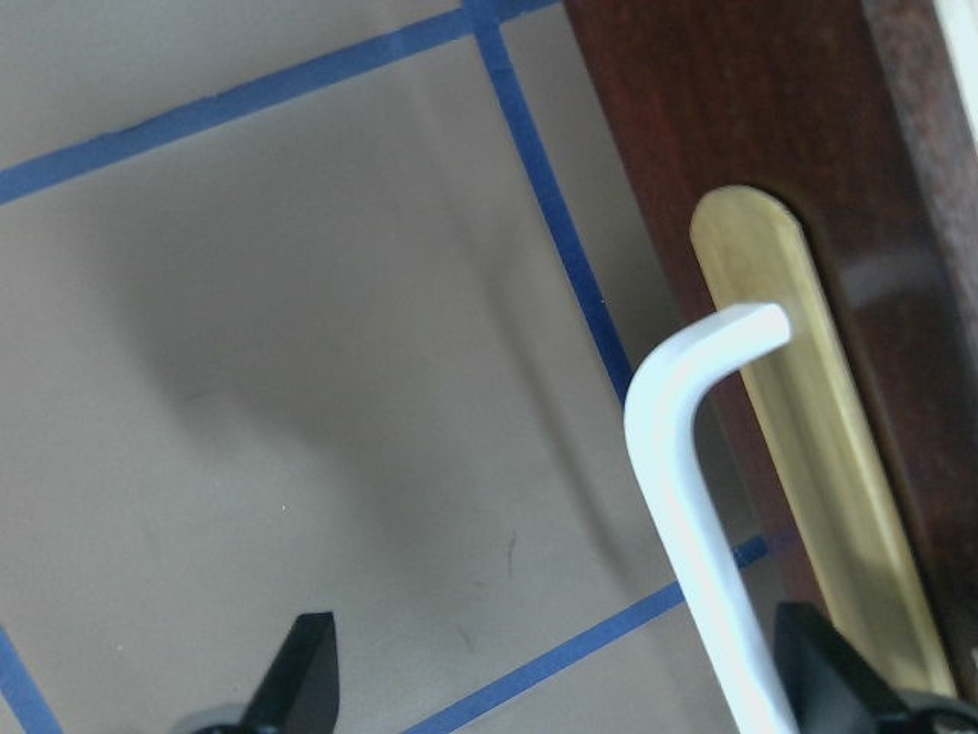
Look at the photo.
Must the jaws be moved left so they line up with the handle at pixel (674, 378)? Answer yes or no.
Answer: No.
